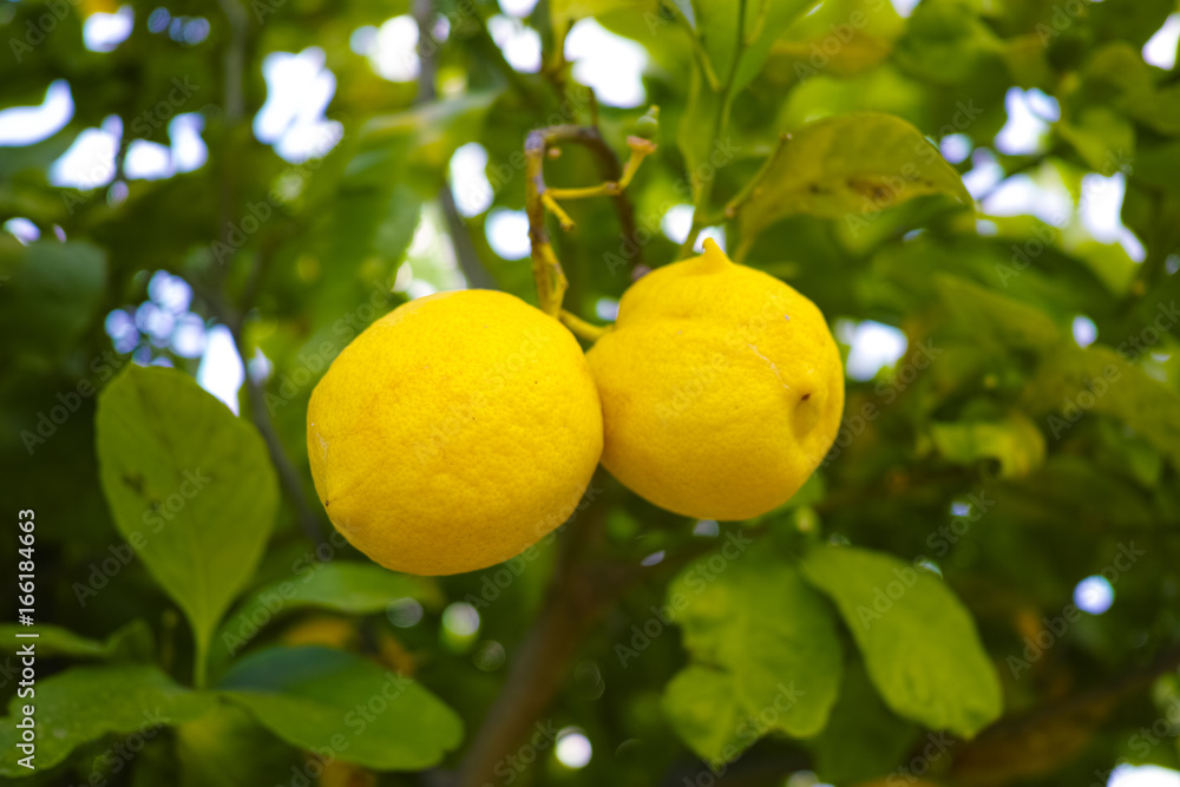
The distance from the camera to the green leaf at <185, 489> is 36.7 cm.
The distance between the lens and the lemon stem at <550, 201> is 30.4 cm.
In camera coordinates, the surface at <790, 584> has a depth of 37.8 cm.
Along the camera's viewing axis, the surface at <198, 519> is 37.5 cm out.
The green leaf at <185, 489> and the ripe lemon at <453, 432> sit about 13.4 cm from each other.
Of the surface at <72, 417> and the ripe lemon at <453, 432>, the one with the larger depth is the surface at <72, 417>.
